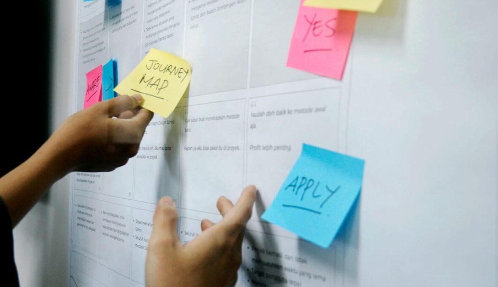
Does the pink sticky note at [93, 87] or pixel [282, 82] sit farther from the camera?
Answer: My answer is the pink sticky note at [93, 87].
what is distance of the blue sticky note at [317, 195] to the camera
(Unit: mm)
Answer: 349 mm or so.
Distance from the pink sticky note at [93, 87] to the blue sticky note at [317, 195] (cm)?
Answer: They're about 42.9 cm apart.
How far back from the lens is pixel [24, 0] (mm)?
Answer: 736 mm, roughly.
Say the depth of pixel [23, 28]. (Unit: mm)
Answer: 735 mm from the camera.
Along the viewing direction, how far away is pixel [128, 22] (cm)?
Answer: Roughly 57.3 cm.
